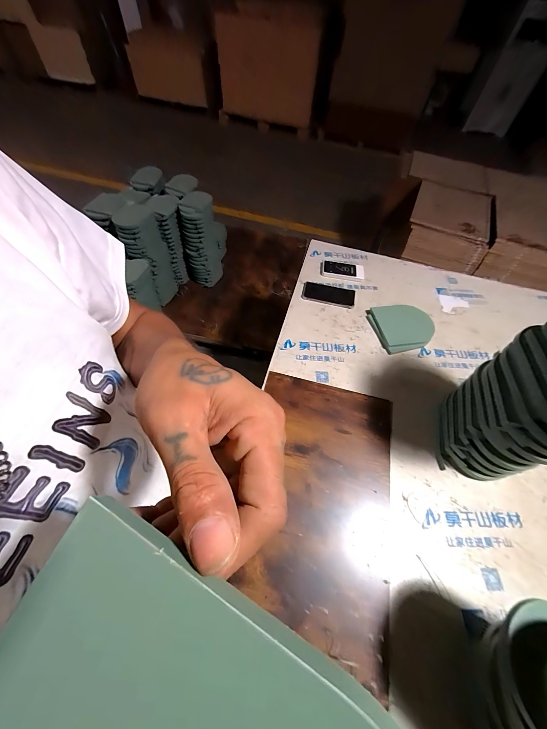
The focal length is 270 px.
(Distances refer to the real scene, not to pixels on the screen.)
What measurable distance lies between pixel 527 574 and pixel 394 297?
28.78 inches

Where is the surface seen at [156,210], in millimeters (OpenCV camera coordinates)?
(-617, -812, 1409)

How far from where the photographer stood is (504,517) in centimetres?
56.2

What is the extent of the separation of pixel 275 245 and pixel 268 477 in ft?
7.364

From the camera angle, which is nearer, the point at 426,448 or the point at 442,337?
the point at 426,448

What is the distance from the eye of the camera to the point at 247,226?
226.0 cm

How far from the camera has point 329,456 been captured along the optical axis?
61.1cm

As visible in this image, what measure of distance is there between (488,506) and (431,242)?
1169 mm

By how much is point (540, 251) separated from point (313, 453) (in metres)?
1.351

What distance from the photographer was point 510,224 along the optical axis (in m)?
1.404

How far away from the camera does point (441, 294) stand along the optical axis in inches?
35.79

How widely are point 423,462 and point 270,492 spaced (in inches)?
25.16

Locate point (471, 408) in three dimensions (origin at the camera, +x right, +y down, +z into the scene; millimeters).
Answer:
(420, 94, 566)

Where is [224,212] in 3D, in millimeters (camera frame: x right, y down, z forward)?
(-431, -1349, 2367)

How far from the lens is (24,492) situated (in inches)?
6.29

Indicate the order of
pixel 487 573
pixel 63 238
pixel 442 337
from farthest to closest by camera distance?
pixel 442 337, pixel 487 573, pixel 63 238

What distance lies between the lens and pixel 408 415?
67.8cm

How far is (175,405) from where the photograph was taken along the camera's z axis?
120mm

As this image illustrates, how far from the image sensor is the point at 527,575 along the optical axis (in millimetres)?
509

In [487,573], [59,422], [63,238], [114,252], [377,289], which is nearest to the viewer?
[59,422]

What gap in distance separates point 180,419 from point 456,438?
2.109ft

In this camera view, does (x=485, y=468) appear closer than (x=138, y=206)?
Yes

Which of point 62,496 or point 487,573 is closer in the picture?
point 62,496
